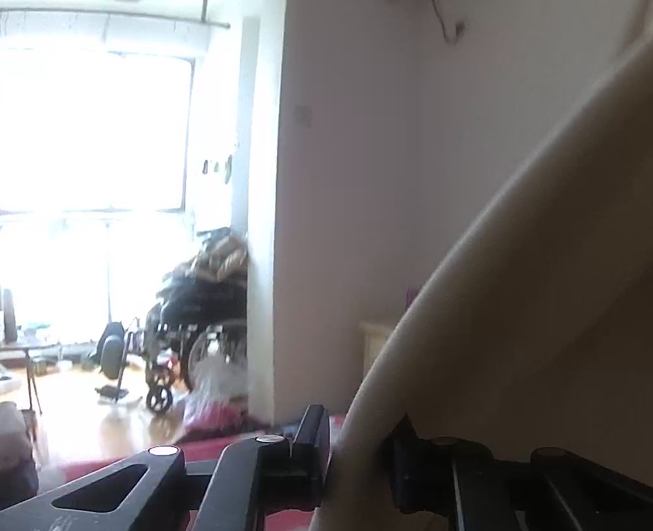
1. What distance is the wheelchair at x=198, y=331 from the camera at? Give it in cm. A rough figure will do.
221 cm
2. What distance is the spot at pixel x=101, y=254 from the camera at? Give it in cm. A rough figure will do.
293 cm
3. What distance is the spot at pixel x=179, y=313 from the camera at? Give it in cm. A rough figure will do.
220 cm
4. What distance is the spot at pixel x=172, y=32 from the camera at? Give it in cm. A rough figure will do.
284 cm
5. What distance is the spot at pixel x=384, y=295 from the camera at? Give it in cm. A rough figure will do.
208 cm
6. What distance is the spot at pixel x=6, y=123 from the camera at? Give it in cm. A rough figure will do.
249 cm
